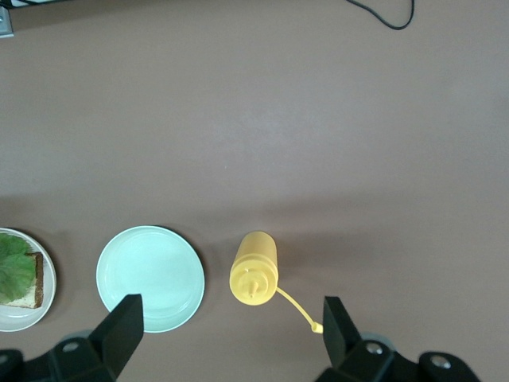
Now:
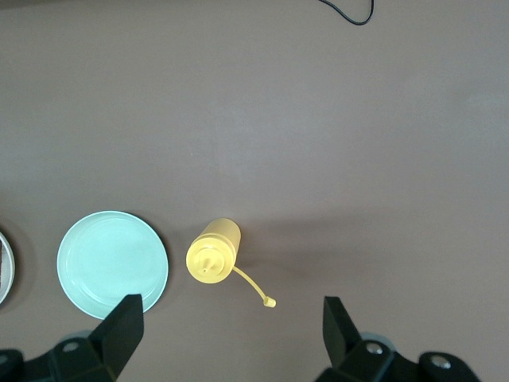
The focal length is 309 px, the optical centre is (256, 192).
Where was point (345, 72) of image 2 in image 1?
[383, 79]
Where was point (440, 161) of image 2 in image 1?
[484, 170]
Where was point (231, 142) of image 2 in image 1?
[266, 154]
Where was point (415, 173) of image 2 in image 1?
[457, 184]
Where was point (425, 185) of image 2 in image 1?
[468, 196]
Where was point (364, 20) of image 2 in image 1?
[404, 24]
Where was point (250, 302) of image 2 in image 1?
[286, 314]
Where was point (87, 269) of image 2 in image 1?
[125, 282]
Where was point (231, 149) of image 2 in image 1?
[266, 161]
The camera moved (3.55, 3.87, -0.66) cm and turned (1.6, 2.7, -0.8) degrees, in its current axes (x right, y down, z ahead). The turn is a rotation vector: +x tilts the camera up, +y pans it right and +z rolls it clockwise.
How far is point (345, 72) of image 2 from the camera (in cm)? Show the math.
Same point in image 1: (383, 79)
Lens distortion: small
With the camera's turn undone = (383, 79) rotated by (-1.6, -2.7, 0.8) degrees = (367, 92)
Shift in x = 367 - 345 = 22 px
Pixels from centre = 367 - 256 = 111 px
Depth = (focal length · move right - pixels from centre · move ahead) / shift = (309 · 3.55 - 111 · (-0.66)) / 22 = (1096.95 - (-73.26)) / 22 = 1170.21 / 22 = 53.2 cm
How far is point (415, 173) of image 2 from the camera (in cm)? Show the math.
Same point in image 1: (457, 184)
Lens distortion: small
With the camera's turn undone = (457, 184) rotated by (-1.6, -2.7, 0.8) degrees = (437, 195)
Shift in x = 437 - 415 = 22 px
Pixels from centre = 437 - 256 = 181 px
Depth = (focal length · move right - pixels from centre · move ahead) / shift = (309 · 3.55 - 181 · (-0.66)) / 22 = (1096.95 - (-119.46)) / 22 = 1216.41 / 22 = 55.3 cm
